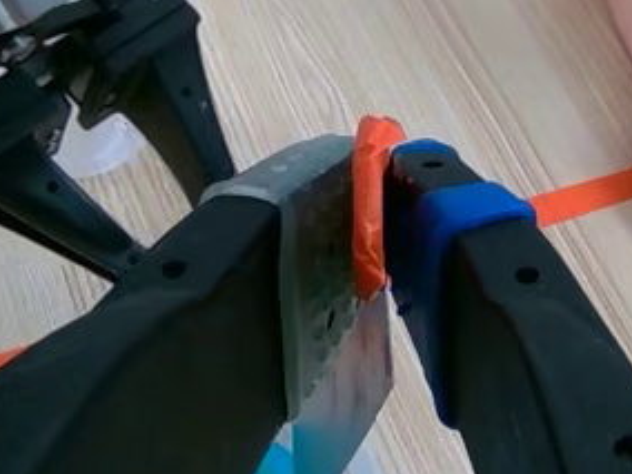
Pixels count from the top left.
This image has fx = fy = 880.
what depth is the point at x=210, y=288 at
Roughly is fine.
89 mm
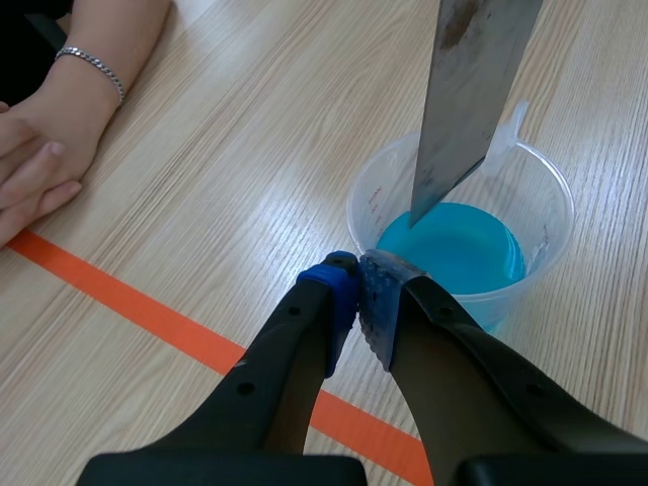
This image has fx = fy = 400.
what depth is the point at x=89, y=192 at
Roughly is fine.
350 mm
